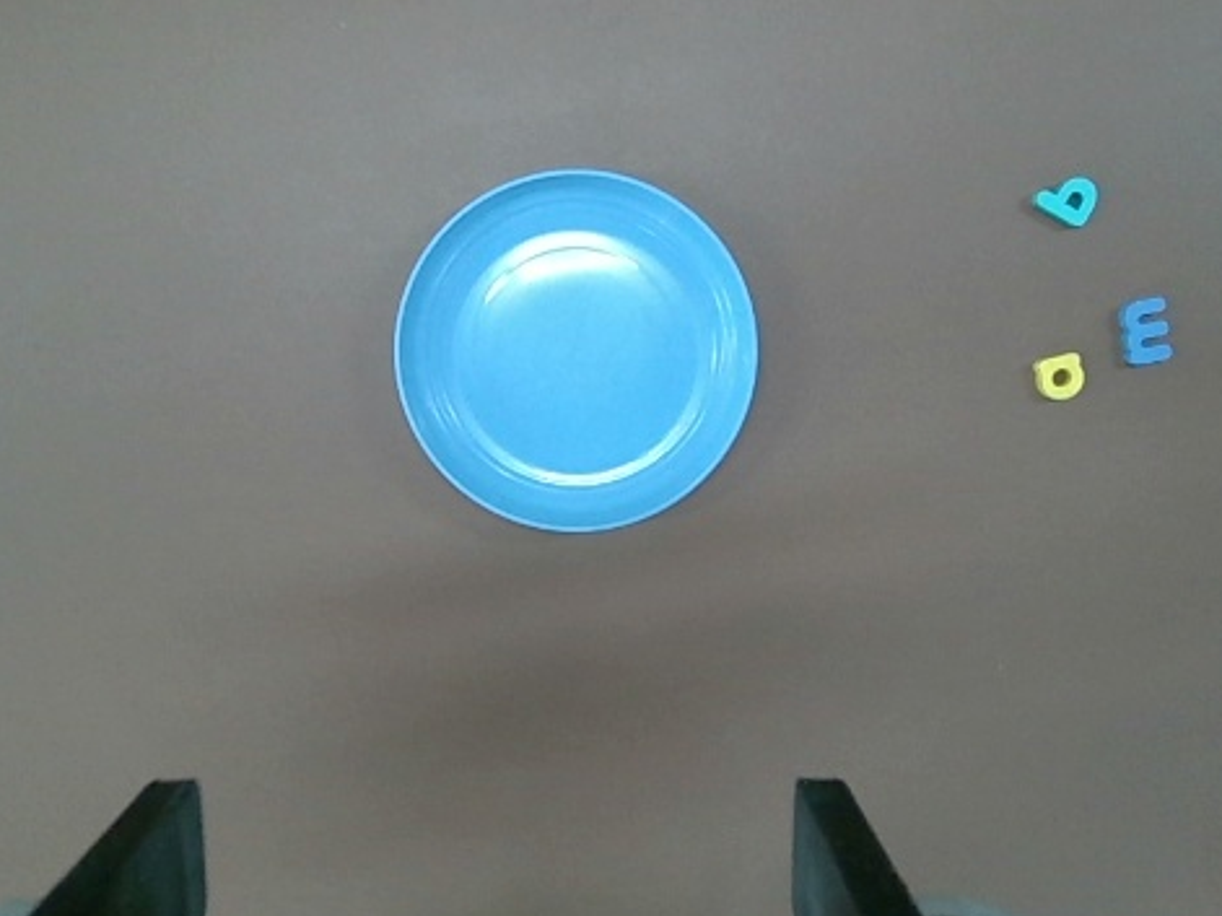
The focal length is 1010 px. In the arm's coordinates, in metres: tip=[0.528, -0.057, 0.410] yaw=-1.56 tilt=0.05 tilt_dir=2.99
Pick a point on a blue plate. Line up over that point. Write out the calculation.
Blue plate: at (579, 349)
Spot straight below the gripper: (551, 431)
Gap right in the image: about 0.016 m
Gap up in the image: about 0.046 m
Image right, in the arm's axes = (cos(yaw), sin(yaw)) = (cos(-1.56), sin(-1.56)) = (0.011, -1.000)
Image up, in the arm's axes = (-sin(yaw), cos(yaw)) = (1.000, 0.011)
Move = gap right * image right + gap up * image up = 0.016 * (0.011, -1.000) + 0.046 * (1.000, 0.011) = (0.046, -0.015) m
New position = tip + move = (0.528, -0.057) + (0.046, -0.015) = (0.574, -0.072) m
Distance to move = sqrt(0.046^2 + (-0.015)^2) = 0.048 m
Lined up before the move (within 0.02 m)? 0.048 >= 0.02, so no
